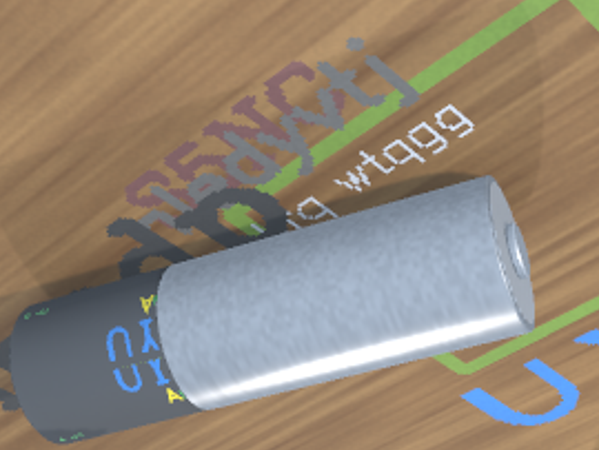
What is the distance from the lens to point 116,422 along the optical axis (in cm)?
16.0

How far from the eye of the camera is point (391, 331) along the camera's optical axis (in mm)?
143

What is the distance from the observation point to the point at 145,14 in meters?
0.133

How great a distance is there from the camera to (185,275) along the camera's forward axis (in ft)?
0.508

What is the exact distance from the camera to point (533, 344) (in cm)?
17.9

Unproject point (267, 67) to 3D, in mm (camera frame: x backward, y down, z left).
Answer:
(-139, -19, 4)

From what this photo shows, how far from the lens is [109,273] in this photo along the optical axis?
0.169m

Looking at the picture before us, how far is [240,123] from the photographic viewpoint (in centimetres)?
14.6

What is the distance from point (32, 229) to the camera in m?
0.162
